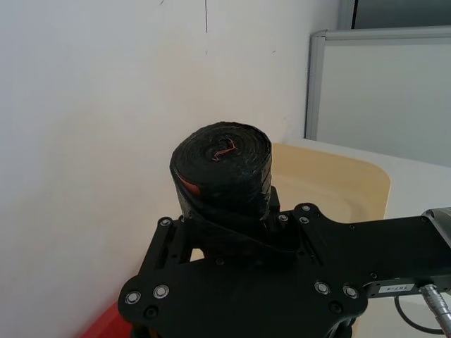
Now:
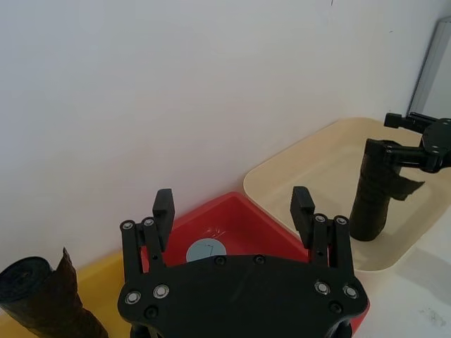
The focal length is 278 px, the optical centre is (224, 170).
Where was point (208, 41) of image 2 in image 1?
[36, 92]
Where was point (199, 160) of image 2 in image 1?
[71, 257]
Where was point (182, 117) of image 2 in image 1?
[19, 212]
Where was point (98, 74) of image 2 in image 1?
out of view
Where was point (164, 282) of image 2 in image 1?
on the gripper
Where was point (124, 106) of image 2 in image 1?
out of view
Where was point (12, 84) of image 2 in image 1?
out of view
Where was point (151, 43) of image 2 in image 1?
out of view
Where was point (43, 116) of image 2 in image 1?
out of view
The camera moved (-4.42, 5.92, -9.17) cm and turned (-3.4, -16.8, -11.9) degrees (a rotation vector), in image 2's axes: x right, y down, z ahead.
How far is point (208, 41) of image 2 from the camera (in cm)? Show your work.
In image 1: (36, 92)
Lens distortion: small
Corrected for the turn = (36, 92) rotated by (3.4, 16.8, 11.9) degrees = (153, 60)
Disparity in x = 153 - 208 = -55 px
Pixels from centre = 153 - 224 = -71 px
Depth = (focal length * move right - pixels from centre * move ahead) / disparity = (278 * (-4.42) - (-71) * (-9.17)) / (-55) = (-1228.76 - 651.07) / (-55) = -1879.83 / (-55) = 34.2 cm
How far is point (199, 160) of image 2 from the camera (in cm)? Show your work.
In image 1: (71, 257)
Lens distortion: small
Corrected for the turn = (71, 257) rotated by (3.4, 16.8, 11.9) degrees = (155, 209)
Disparity in y = 209 - 160 = 49 px
Pixels from centre = 209 - 170 = 39 px
Depth = (focal length * move down - pixels from centre * move ahead) / disparity = (278 * 5.92 - 39 * (-9.17)) / 49 = (1645.76 - (-357.63)) / 49 = 2003.39 / 49 = 40.9 cm
